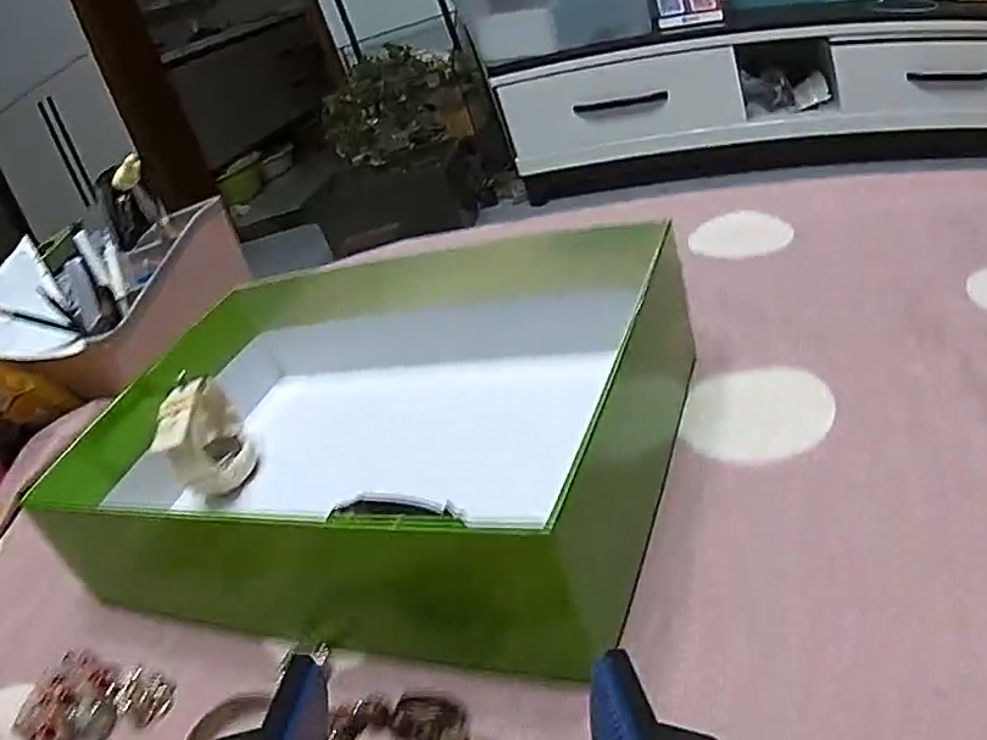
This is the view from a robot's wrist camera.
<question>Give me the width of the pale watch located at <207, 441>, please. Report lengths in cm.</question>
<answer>6.4 cm.</answer>
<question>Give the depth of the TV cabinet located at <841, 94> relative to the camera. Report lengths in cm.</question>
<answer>143.9 cm.</answer>
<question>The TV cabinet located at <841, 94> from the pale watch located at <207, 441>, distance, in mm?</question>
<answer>1721 mm.</answer>
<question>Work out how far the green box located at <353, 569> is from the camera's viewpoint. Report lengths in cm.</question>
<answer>23.6 cm.</answer>
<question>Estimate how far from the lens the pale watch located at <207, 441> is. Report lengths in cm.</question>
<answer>39.1 cm.</answer>
